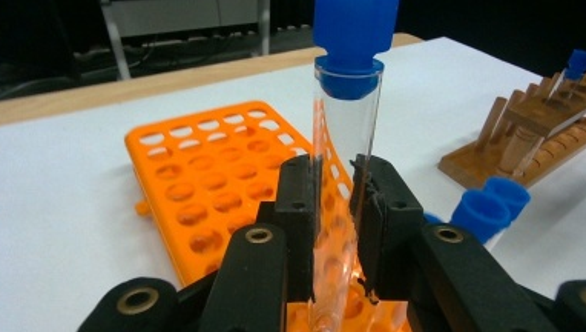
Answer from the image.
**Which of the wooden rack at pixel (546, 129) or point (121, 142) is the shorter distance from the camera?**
wooden rack at pixel (546, 129)

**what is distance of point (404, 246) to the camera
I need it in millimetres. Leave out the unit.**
74

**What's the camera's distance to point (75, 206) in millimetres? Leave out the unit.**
261

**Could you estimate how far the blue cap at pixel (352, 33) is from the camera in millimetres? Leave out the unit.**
54

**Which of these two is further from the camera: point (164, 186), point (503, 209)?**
point (164, 186)

